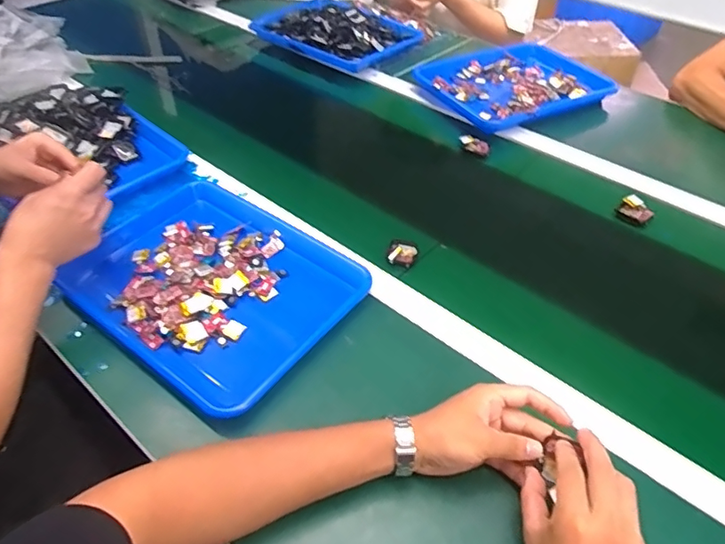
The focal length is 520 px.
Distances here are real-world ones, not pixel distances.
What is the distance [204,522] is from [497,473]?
0.263m

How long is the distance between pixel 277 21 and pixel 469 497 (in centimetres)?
103.5

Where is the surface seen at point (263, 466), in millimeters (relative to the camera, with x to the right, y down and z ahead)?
(-80, 158, 425)

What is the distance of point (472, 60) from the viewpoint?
1034 millimetres

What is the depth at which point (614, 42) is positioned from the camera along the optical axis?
2088 millimetres

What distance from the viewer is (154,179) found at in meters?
0.773

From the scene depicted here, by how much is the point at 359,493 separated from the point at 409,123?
0.956 metres

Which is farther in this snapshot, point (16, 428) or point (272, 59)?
point (272, 59)

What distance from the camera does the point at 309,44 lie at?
1056 mm

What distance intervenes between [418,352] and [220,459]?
254mm

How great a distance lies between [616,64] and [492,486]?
6.811 feet

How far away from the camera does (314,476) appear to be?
432 millimetres

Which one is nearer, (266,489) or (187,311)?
(266,489)

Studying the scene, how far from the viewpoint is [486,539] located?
452mm

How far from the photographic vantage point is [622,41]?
6.821ft

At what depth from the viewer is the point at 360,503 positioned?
0.459 m

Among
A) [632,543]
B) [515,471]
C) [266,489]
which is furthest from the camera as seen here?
[515,471]

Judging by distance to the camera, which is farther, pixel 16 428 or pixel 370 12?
pixel 370 12

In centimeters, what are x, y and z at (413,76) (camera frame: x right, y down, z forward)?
(9.9, -37.9, 101.2)

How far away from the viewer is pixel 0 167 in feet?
2.092

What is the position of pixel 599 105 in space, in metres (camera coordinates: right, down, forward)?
(0.434, -0.305, 0.959)

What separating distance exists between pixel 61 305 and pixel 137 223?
140 millimetres

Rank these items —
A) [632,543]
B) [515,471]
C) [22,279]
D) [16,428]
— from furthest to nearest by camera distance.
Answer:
[16,428]
[22,279]
[515,471]
[632,543]
